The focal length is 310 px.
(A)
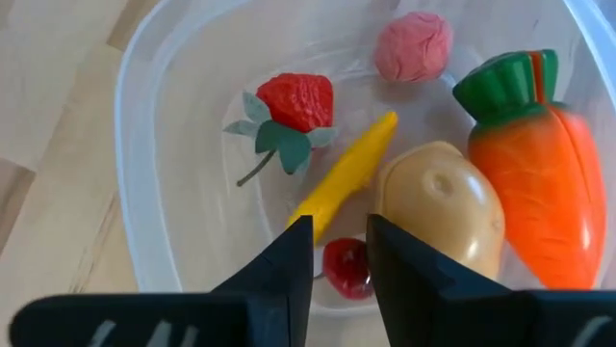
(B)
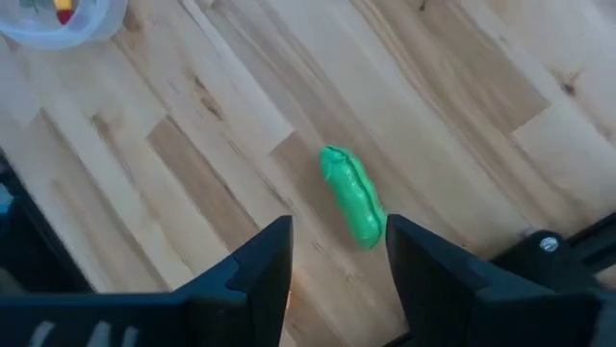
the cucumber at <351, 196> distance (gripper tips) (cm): 14.3
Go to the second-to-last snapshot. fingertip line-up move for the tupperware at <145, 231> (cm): 8.3 to the left and 1.4 down
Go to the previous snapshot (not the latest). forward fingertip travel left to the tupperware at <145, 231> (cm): 2.1
